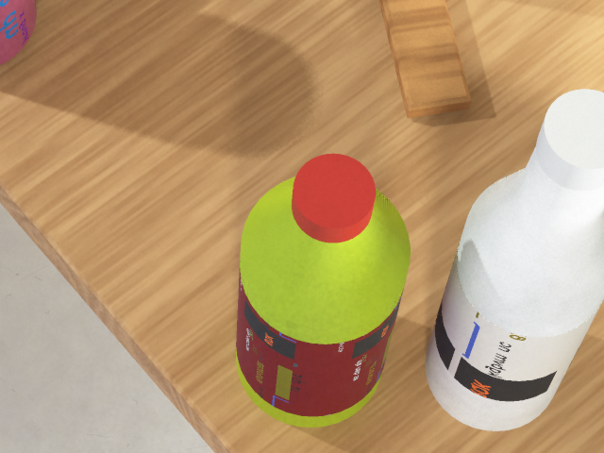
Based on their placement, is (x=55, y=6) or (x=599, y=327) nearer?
(x=599, y=327)

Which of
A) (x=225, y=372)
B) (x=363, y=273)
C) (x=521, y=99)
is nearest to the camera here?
(x=363, y=273)

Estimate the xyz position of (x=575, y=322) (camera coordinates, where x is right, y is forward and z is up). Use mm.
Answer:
(104, 715, -36)

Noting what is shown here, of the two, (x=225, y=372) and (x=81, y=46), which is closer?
(x=225, y=372)

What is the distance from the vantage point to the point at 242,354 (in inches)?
31.38

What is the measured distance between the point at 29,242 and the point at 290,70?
1.000 meters

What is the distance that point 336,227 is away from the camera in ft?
2.208

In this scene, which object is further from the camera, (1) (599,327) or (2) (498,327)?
(1) (599,327)

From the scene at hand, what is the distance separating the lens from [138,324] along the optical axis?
0.838m

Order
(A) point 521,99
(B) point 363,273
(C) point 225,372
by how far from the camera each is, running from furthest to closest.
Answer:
(A) point 521,99 > (C) point 225,372 > (B) point 363,273

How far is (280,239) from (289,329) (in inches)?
1.61

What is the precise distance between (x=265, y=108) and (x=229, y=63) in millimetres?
29

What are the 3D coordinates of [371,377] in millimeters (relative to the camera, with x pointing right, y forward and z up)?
(29, 795, -64)

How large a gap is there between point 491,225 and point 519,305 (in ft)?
0.107

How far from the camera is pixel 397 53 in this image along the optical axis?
0.889m

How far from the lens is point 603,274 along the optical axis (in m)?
0.697

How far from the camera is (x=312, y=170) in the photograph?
2.237ft

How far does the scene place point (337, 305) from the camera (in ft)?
2.320

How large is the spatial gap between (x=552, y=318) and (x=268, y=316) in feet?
0.357

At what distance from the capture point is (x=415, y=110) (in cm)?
87.9

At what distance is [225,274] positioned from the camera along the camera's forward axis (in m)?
0.850

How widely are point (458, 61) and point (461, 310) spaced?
18.5 centimetres

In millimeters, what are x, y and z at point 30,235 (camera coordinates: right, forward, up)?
(-127, 879, -4)
